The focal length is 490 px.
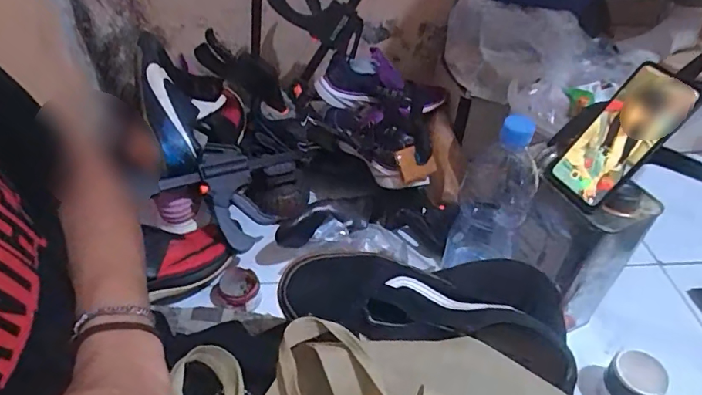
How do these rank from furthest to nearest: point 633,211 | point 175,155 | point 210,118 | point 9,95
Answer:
1. point 210,118
2. point 175,155
3. point 633,211
4. point 9,95

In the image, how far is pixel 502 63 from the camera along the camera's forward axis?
2.854ft

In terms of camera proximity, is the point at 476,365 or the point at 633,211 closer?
the point at 476,365

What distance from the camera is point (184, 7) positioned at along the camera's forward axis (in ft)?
2.883

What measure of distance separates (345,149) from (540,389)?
51.5 cm

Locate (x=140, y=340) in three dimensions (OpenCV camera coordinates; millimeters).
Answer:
(-137, 93, 318)

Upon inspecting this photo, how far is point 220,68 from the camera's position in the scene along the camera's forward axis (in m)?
0.902

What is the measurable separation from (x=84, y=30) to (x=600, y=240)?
2.702 feet

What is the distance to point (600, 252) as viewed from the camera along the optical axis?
1.878 feet

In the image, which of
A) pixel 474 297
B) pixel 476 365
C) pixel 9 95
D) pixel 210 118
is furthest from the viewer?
pixel 210 118

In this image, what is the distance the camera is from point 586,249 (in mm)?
583

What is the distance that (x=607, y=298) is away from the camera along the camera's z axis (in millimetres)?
756

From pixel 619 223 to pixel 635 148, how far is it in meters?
0.086

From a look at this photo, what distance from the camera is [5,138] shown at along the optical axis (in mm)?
275

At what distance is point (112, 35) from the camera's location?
33.24 inches

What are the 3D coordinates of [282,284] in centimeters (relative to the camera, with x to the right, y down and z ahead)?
(-6.7, 8.5, 47.8)

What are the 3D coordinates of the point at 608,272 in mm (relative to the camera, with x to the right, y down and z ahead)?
(325, 95, 616)

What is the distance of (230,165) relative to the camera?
2.466 ft

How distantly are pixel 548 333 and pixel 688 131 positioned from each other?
93.2 centimetres

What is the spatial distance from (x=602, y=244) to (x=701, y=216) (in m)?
0.509

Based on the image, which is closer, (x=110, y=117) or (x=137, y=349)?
(x=137, y=349)

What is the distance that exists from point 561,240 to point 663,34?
0.723 meters

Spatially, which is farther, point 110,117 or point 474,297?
point 110,117
